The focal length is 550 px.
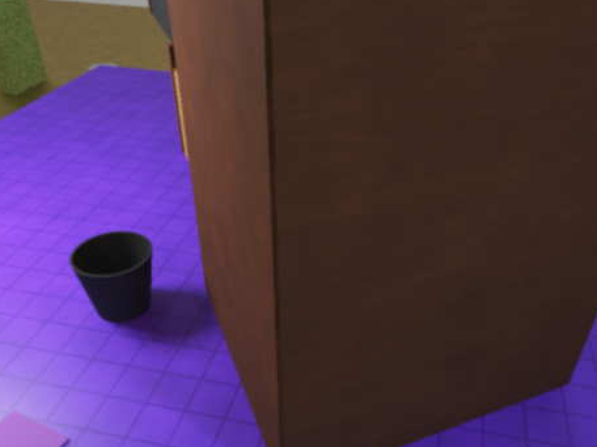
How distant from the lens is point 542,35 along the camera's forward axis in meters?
0.307

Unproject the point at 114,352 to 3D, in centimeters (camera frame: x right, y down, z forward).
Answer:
(-19.2, 13.6, 58.8)

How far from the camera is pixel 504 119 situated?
329 mm

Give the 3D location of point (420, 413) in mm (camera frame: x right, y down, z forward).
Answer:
(107, 165, 467)

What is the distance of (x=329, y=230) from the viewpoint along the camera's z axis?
1.066 ft

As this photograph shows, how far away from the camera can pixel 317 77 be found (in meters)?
0.273

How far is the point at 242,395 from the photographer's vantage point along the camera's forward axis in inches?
21.14

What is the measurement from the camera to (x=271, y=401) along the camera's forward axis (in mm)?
418

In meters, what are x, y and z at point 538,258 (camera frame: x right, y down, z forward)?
(0.184, 0.027, 0.413)

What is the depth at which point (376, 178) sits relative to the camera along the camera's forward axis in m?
0.317

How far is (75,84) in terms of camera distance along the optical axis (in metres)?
1.281

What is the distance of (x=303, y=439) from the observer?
424 mm

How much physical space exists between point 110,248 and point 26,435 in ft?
0.721
